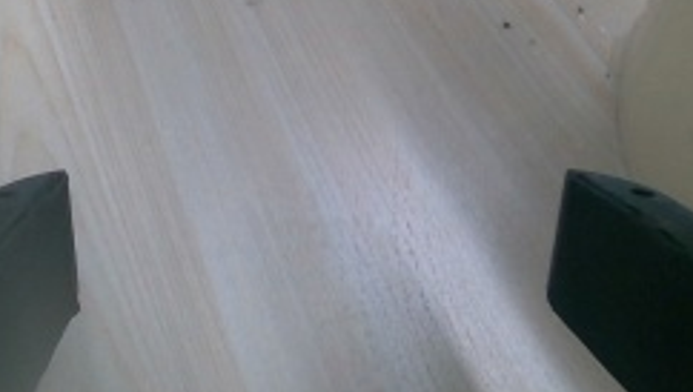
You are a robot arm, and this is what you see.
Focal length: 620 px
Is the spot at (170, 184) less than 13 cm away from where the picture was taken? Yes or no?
no

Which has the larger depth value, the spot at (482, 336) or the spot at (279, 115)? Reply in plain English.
It's the spot at (279, 115).

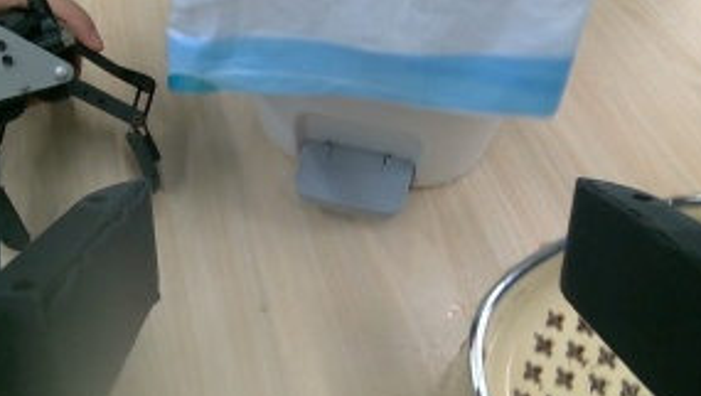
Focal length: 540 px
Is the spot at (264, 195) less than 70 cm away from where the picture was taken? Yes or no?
yes

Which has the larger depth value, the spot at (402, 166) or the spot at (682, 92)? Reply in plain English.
It's the spot at (682, 92).

